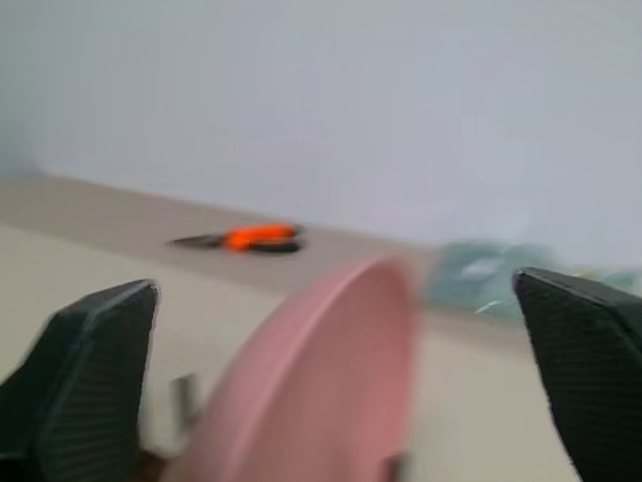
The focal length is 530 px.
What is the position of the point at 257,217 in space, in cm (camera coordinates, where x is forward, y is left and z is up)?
(71.8, 8.7, 3.2)

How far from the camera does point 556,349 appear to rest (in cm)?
8.9

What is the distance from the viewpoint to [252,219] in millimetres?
714

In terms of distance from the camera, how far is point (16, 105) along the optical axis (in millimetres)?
840

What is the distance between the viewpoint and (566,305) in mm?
86

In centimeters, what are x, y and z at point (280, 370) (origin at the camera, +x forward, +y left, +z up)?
(10.9, 0.9, -2.7)

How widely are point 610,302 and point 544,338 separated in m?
0.019

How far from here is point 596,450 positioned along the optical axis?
77 mm

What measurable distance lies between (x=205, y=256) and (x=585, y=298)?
0.551 m

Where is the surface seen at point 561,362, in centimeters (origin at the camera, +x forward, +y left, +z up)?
(8.7, -3.9, -2.0)

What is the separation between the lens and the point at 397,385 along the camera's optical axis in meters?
0.237

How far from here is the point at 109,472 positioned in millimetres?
70

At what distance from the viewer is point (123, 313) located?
79mm

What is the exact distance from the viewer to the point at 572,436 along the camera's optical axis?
0.084 meters
